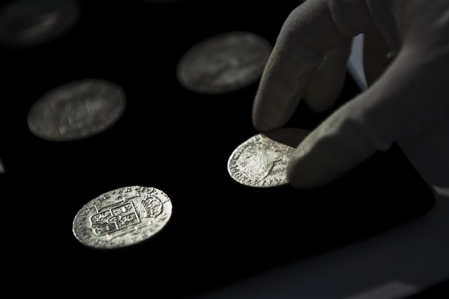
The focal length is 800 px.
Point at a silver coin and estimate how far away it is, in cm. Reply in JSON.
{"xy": [122, 217], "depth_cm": 29.9}
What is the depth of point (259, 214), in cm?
29.3
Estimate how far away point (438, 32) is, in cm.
24.5
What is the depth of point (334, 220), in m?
0.287
